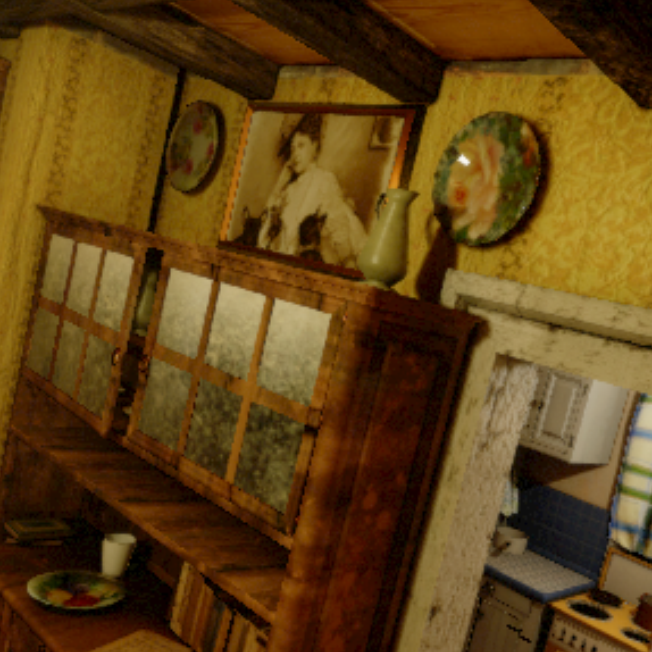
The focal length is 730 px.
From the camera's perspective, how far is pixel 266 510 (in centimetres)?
188

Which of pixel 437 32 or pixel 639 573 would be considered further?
pixel 639 573

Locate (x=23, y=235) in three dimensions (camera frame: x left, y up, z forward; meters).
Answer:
(1.10, 0.32, 3.12)

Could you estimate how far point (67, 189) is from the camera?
3.19 m

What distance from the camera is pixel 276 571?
209 cm

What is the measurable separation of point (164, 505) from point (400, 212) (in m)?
1.26

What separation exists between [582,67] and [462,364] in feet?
2.80

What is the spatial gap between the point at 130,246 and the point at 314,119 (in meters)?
0.78

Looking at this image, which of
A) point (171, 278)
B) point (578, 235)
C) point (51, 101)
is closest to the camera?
point (578, 235)

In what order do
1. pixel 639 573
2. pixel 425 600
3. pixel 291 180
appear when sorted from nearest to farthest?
1. pixel 425 600
2. pixel 291 180
3. pixel 639 573

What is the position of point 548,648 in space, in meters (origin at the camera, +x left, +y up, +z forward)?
(-1.25, -1.82, 3.76)

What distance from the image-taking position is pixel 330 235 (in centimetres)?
256

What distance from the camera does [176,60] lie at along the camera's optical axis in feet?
9.16

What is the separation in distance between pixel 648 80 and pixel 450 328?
76cm

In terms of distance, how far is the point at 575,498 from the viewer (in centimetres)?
442

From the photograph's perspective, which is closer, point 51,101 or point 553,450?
point 51,101

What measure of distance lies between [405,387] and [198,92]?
1.97m

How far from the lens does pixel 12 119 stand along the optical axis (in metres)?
3.17

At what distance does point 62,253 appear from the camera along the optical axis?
2938 mm

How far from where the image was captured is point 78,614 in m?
2.47

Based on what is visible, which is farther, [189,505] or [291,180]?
[291,180]

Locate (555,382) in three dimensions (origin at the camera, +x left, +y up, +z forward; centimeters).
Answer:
(-139, -34, 418)

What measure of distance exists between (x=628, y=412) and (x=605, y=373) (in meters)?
2.91
